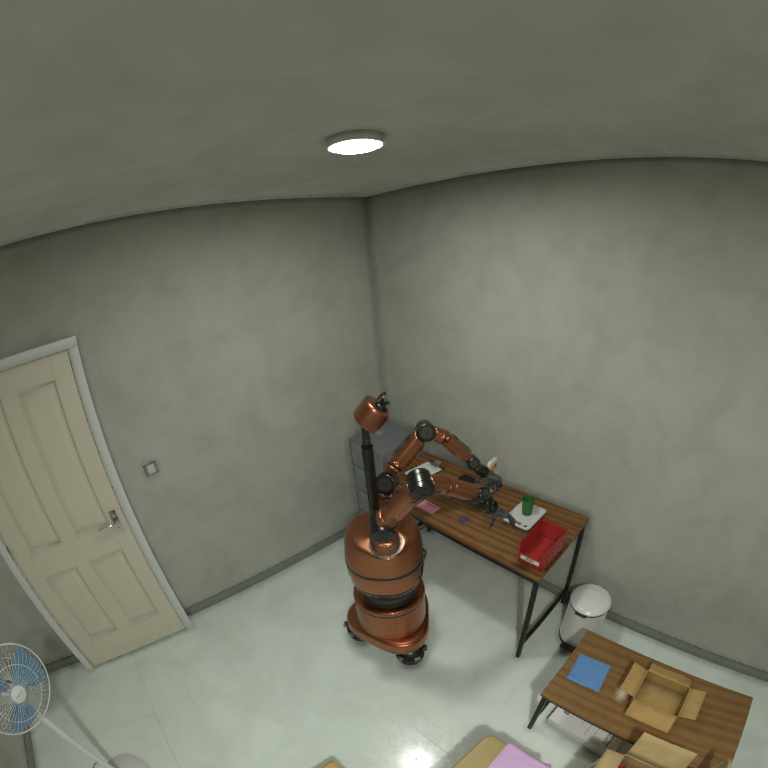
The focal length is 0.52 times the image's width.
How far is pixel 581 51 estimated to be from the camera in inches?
19.97

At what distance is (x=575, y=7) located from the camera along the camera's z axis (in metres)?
0.364

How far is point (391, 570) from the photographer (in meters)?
1.705

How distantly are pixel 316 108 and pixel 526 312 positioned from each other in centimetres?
149.9

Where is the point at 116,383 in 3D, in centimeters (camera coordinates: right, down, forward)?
(-144.2, -0.3, 181.3)

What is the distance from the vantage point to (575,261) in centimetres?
167.9

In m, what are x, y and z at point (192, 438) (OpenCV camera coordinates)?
(-1.141, 0.325, 2.171)

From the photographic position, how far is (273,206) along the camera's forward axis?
2.210m

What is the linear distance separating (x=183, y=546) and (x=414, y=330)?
211.9cm

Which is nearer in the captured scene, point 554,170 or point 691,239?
point 691,239

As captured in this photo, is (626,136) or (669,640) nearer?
(626,136)

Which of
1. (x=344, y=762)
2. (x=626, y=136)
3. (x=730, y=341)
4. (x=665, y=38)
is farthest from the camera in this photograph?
(x=344, y=762)

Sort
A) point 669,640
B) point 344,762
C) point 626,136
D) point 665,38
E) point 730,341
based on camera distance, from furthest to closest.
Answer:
1. point 669,640
2. point 344,762
3. point 730,341
4. point 626,136
5. point 665,38

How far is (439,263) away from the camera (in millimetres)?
2325

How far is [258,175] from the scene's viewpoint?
4.921 ft

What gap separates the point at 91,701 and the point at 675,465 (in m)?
3.622

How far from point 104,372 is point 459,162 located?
208.0cm

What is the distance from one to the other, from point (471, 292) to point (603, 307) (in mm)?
791

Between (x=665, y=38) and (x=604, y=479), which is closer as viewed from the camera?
(x=665, y=38)

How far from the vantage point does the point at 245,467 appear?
2445mm

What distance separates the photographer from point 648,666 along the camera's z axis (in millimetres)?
1231

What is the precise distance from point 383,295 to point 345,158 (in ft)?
4.616

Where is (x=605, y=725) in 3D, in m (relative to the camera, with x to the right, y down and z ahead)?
(0.918, 1.415, 1.031)
